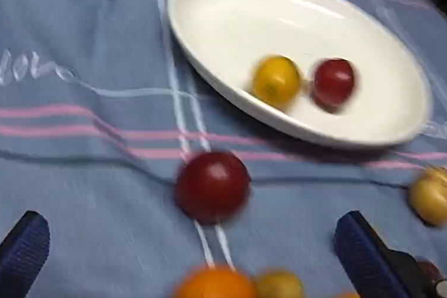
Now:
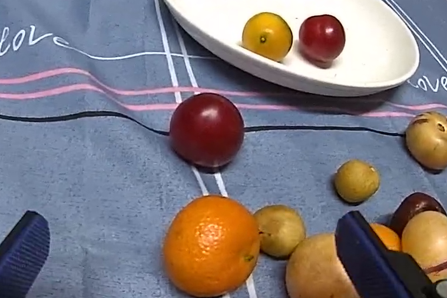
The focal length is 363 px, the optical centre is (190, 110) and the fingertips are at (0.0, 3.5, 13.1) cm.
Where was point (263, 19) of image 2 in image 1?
[275, 65]
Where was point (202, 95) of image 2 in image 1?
[209, 149]
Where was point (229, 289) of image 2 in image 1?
out of view
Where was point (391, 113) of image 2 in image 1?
[397, 164]
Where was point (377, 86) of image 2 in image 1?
[386, 140]
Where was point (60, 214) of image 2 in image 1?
[61, 267]
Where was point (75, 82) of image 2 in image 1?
[78, 123]
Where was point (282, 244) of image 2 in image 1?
out of view
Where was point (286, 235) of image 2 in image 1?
out of view
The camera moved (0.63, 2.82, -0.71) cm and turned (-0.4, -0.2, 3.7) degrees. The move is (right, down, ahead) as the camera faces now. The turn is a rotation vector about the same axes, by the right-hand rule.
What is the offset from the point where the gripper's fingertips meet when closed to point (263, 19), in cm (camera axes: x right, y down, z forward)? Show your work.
In image 1: (275, 65)
Lens distortion: small
Corrected for the turn = (275, 65) rotated by (0.4, 0.2, -3.7) degrees = (273, 57)
Parallax in y = 57 - 19 = 38 px
Pixels from centre = 57 - 110 = -53 px
Depth = (focal length × move down - pixels from centre × move ahead) / parallax = (363 × 2.82 - (-53) × (-0.71)) / 38 = (1023.66 - 37.63) / 38 = 986.03 / 38 = 25.9 cm
Right of the camera ≈ 5.4 cm
Down from the camera ≈ -6.8 cm
From the fingertips = (right, down, depth) - fingertips = (5.4, -6.8, 25.9) - (0.0, 3.5, 13.1) = (5.4, -10.3, 12.8) cm
If I closed now, would that point be between the fingertips? no
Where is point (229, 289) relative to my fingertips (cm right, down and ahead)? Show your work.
In image 1: out of view, so can't triangulate
Depth by eye ≈ 13.7 cm
Right of the camera ≈ 1.6 cm
Down from the camera ≈ 7.4 cm
From the fingertips = (right, down, depth) - fingertips = (1.6, 7.4, 13.7) - (0.0, 3.5, 13.1) = (1.6, 3.9, 0.6) cm
If I closed now, would that point be between the fingertips? no
